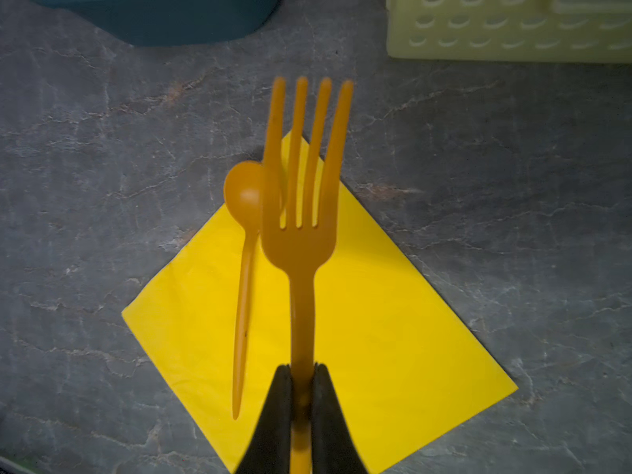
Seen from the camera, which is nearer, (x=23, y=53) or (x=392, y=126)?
(x=392, y=126)

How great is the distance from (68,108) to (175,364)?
218 millimetres

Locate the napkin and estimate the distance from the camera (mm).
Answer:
(388, 328), 178 mm

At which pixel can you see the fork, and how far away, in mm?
(300, 229), 79 mm

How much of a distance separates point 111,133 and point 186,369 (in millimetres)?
186

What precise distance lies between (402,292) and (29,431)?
372mm

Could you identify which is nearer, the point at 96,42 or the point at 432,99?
the point at 432,99

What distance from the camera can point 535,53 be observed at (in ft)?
0.465

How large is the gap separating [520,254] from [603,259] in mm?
40

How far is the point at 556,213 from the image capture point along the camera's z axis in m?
0.159

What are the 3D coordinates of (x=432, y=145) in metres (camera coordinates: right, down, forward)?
(0.070, -0.053, 0.165)

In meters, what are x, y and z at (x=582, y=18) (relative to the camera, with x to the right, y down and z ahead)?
(0.107, -0.083, 0.112)

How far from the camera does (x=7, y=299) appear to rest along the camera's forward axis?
238 mm

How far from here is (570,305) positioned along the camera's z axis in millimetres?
162

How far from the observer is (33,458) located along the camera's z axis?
0.250 metres

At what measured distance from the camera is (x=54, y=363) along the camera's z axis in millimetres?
234

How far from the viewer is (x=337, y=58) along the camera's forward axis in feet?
0.552

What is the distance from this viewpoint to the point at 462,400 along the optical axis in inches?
6.91
